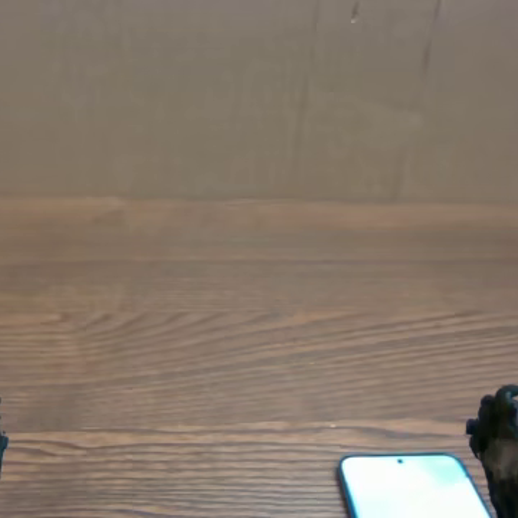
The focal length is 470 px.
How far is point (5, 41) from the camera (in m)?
0.516
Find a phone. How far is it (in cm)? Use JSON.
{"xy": [417, 484], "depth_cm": 26.4}
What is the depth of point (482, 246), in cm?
54.0
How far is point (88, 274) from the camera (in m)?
0.448
